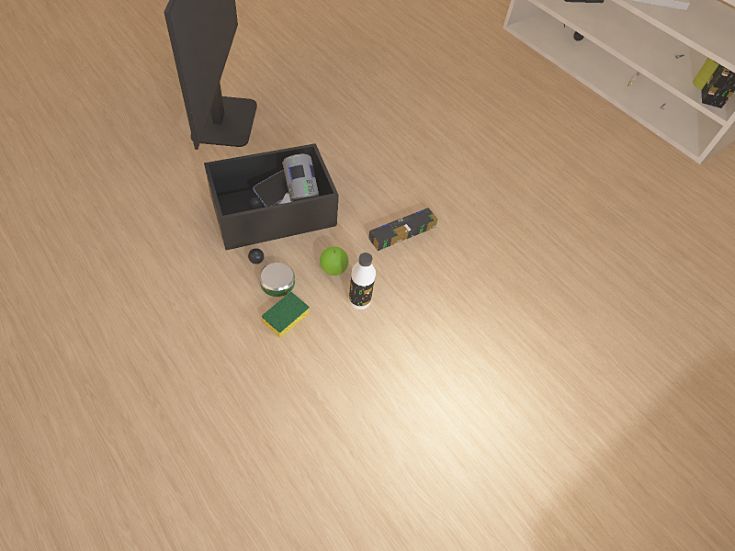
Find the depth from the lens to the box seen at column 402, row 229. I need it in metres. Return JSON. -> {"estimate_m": 1.43}
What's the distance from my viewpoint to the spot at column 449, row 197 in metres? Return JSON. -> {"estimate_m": 1.56}
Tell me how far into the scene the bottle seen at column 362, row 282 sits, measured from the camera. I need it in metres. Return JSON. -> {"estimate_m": 1.22}
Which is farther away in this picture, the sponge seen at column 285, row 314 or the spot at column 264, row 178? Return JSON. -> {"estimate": "spot at column 264, row 178"}
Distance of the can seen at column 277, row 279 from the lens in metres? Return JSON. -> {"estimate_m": 1.30}
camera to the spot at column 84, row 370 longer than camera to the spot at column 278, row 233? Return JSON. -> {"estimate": false}
